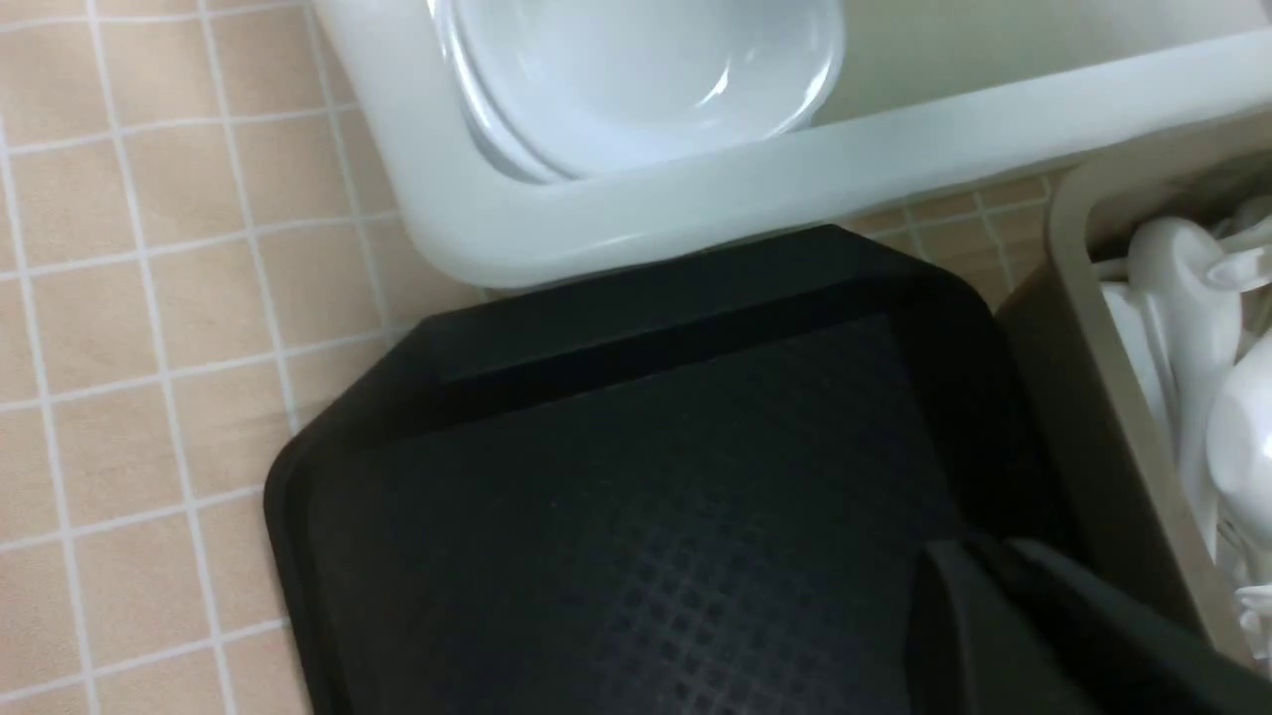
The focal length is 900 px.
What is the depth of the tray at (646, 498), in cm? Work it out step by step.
Actual size ≈ 30.2 cm
Edges: (285, 600), (1036, 432)
Size in the image = √((1036 - 285)² + (600 - 432)²) = 770 px
Distance from the camera = focal length · actual size / size in the image = 900 · 30.2 / 770 = 35.3 cm
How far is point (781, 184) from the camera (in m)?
0.23
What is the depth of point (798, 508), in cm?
36.3
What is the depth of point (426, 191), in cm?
21.3
